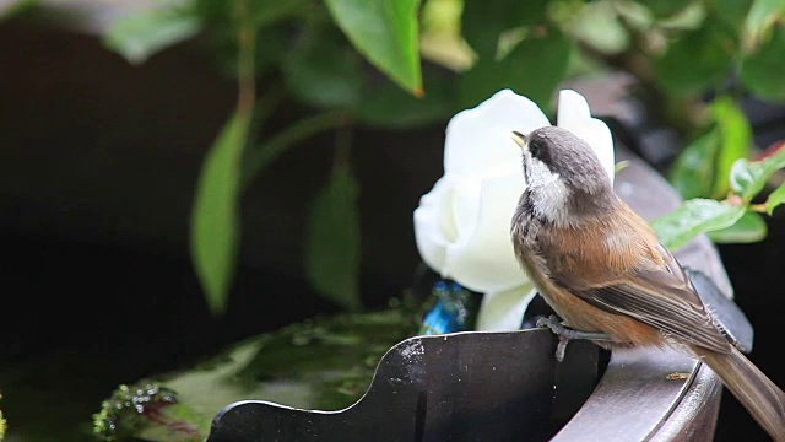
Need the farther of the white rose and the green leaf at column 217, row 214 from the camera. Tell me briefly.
Looks like the green leaf.
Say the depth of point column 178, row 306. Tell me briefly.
Somewhere near 26 in.
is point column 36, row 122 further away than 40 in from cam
no
